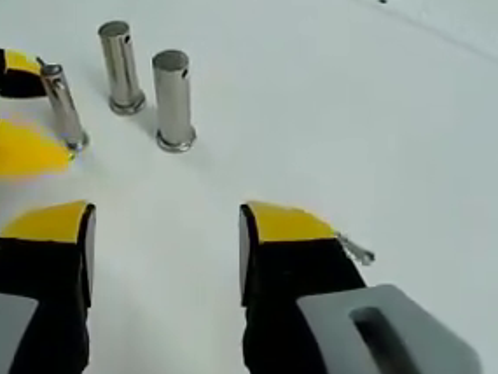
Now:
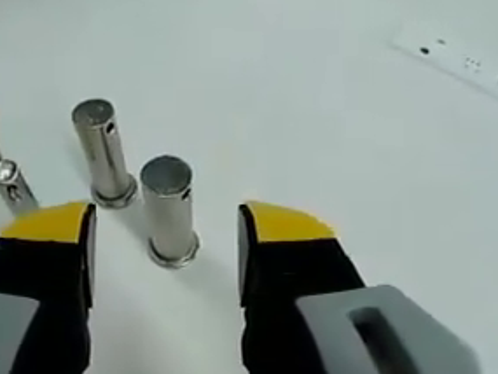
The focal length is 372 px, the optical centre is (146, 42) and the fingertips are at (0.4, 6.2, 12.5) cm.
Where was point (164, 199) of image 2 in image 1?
[168, 76]
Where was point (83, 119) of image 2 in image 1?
[106, 34]
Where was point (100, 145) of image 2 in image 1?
[119, 56]
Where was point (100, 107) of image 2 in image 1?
[118, 25]
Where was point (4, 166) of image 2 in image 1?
[53, 67]
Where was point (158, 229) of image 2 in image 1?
[164, 117]
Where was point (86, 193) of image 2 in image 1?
[105, 106]
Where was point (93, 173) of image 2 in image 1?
[112, 85]
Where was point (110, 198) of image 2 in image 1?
[124, 105]
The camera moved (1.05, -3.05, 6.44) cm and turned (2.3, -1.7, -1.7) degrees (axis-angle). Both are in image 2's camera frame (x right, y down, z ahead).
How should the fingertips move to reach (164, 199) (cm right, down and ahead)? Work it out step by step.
In image 1: (168, 76)
Lens distortion: too large to triangulate
Depth by eye ≈ 12.8 cm
Right of the camera ≈ 0.7 cm
Down from the camera ≈ 5.8 cm
Offset = (right, down, depth) - fingertips = (0.7, 5.8, 12.8) - (0.4, 6.2, 12.5) = (0.3, -0.4, 0.3) cm
Between the fingers? yes
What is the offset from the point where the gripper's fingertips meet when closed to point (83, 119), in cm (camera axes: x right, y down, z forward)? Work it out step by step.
In image 1: (106, 34)
Lens distortion: small
Without the rotation = (106, 34) rotated by (-2.3, 1.7, 1.7) degrees = (117, 48)
Shift in y = 48 - 119 = -71 px
Pixels from centre = 48 - 42 = 6 px
Depth = (focal length * move down - pixels from centre * move ahead) / shift = (372 * (-3.05) - 6 * 6.44) / (-71) = (-1134.6 - 38.64) / (-71) = -1173.24 / (-71) = 16.5 cm
Right of the camera = (x - centre x) * depth / focal length = (83 - 146) * 16.5 / 372 = -2.8 cm
Down from the camera = (y - centre y) * depth / focal length = (119 - 42) * 16.5 / 372 = 3.4 cm
Offset = (right, down, depth) - fingertips = (-2.8, 3.4, 16.5) - (0.4, 6.2, 12.5) = (-3.2, -2.8, 4.0) cm
Between the fingers? no
